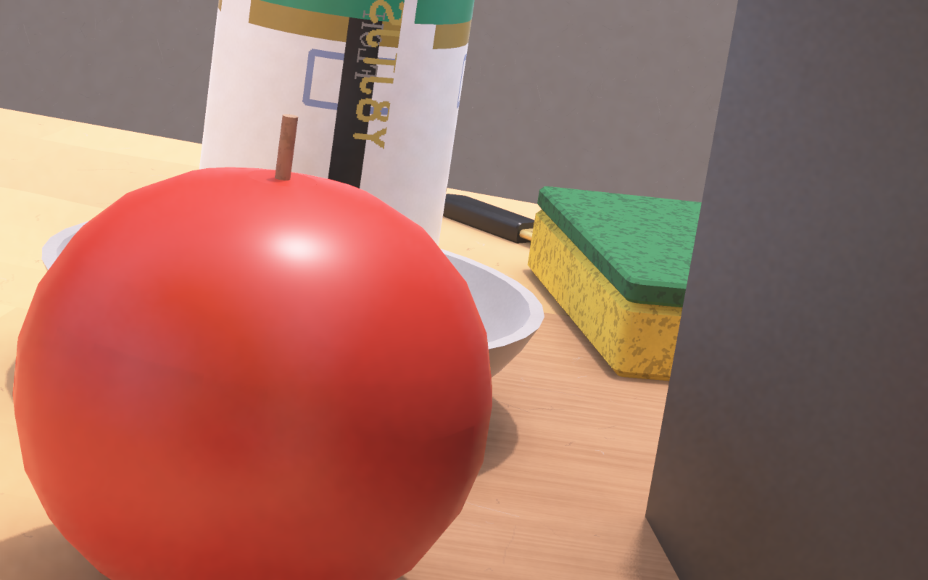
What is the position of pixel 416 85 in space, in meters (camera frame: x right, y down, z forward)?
(-0.012, -0.053, 0.531)

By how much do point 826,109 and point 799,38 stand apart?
0.02 metres

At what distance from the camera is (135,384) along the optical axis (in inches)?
11.72

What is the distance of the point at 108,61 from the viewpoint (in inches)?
107.48

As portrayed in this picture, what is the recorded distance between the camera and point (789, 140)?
340mm

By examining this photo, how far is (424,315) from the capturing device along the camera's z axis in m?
0.31

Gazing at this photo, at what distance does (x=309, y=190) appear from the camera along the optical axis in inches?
12.60

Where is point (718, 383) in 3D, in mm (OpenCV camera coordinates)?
(46, 17, 366)

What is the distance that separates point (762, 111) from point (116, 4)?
2.43 m

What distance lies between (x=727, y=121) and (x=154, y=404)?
13.4 centimetres

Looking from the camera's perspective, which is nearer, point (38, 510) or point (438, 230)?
point (38, 510)

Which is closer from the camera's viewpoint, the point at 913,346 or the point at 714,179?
the point at 913,346

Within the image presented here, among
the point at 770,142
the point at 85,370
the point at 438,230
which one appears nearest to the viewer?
the point at 85,370

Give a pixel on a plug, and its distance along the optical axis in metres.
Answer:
[489,218], 0.625 metres

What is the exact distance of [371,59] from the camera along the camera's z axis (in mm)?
523

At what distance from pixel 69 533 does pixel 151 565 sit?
0.02 metres

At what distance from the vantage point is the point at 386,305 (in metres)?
0.31

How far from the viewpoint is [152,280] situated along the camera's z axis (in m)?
0.30
